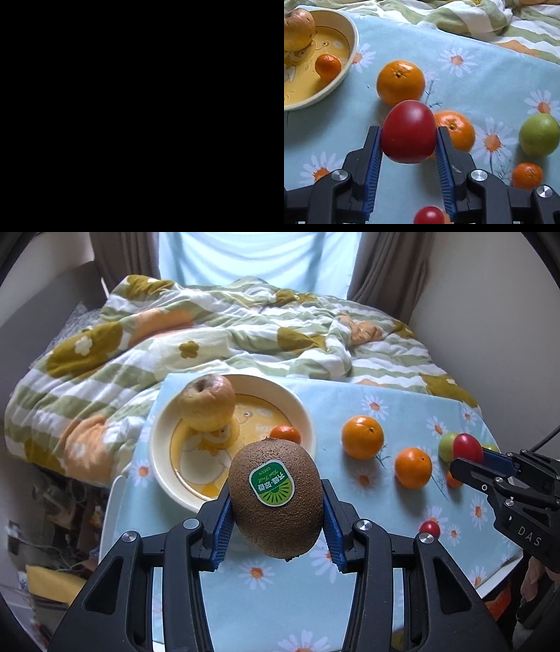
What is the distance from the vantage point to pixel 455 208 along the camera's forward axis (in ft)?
0.233

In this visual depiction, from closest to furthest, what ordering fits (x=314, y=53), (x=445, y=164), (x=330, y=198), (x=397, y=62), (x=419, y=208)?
(x=330, y=198) < (x=445, y=164) < (x=419, y=208) < (x=397, y=62) < (x=314, y=53)

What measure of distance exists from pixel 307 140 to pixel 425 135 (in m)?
0.212

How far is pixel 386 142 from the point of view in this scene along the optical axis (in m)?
0.108

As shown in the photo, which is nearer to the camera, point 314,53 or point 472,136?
point 472,136

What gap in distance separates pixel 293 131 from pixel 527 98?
12.82 inches

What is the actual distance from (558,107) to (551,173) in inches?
3.90

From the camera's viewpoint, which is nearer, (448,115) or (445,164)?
(445,164)

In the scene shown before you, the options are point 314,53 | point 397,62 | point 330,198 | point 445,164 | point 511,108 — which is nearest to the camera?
point 330,198

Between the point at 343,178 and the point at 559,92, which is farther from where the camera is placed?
the point at 559,92

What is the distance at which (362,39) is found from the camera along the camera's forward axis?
0.335m

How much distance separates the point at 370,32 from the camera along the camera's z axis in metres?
0.343

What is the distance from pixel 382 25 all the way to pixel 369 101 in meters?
0.151

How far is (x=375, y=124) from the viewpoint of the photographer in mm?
270

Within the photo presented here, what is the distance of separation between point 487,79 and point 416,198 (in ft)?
0.609

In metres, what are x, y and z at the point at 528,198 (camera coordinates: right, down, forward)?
(0.040, 0.034, 0.072)

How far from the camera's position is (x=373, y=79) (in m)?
0.301

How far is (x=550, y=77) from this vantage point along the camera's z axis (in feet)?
1.001

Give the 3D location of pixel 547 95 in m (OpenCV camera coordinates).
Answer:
(0.187, -0.018, 0.291)

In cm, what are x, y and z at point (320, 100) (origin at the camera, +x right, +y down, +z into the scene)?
(-14.0, -1.3, 28.4)

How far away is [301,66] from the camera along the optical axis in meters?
0.302

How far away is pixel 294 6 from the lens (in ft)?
2.065

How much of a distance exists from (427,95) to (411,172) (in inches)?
4.02
